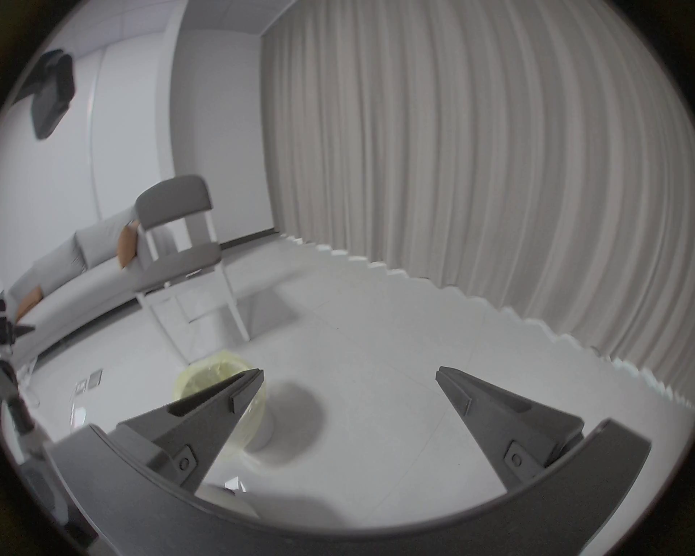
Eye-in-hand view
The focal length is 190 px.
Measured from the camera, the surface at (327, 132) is 1268 mm away.
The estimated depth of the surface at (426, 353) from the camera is 726 mm.
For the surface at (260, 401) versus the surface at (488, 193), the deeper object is the surface at (488, 193).
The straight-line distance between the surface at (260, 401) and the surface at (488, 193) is 1169 mm.
